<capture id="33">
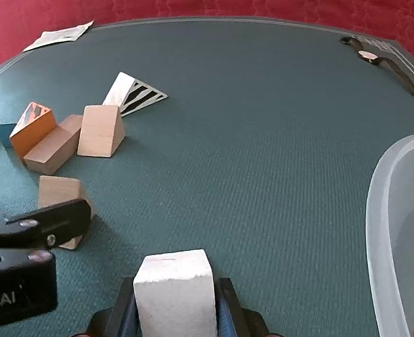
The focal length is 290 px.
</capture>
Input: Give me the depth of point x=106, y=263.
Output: 13.4 cm
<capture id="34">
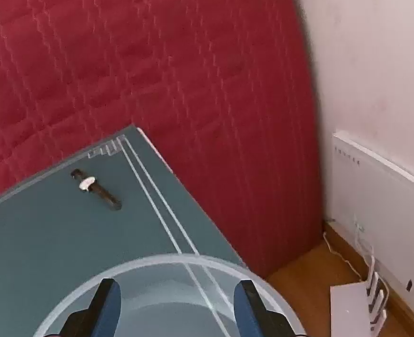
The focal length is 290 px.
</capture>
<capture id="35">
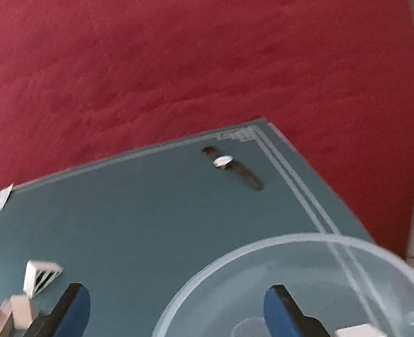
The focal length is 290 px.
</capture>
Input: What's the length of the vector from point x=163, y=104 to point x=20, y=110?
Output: 34.3 cm
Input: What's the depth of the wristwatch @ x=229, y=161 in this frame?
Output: 46.6 cm
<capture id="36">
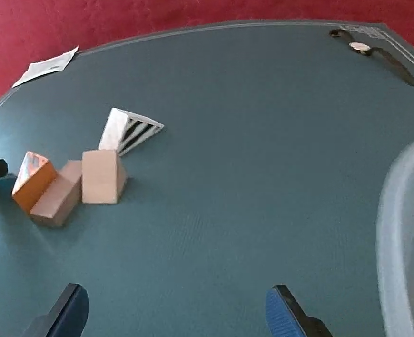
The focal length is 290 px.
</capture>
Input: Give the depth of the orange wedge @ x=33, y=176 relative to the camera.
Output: 19.4 cm
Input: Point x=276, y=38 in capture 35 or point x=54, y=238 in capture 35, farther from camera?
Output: point x=276, y=38 in capture 35
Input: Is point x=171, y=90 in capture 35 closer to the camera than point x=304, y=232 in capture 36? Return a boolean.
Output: false
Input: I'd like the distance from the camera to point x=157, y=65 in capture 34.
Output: 59.2 cm
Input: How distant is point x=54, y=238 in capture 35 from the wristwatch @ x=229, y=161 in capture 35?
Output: 29.8 cm
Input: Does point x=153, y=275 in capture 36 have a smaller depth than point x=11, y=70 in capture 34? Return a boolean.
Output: true
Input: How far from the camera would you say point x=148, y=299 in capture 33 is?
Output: 9.5 cm
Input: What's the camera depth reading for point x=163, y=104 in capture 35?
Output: 62.1 cm
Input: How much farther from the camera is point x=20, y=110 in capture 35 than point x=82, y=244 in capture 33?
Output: 44.4 cm
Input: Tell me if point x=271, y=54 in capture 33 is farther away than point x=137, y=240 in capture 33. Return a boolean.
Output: true
